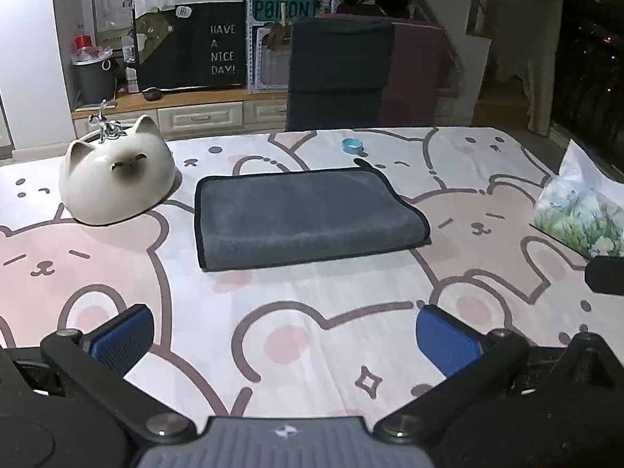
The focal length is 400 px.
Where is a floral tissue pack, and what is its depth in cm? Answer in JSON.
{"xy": [588, 208], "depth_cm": 48.1}
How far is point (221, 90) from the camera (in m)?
2.199
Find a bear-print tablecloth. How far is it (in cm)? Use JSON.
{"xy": [73, 269], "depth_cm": 45.3}
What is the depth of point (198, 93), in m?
2.173
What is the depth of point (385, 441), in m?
0.057
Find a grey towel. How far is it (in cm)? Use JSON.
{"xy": [305, 219], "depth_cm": 53.3}
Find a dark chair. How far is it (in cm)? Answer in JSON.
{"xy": [340, 72], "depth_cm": 131.3}
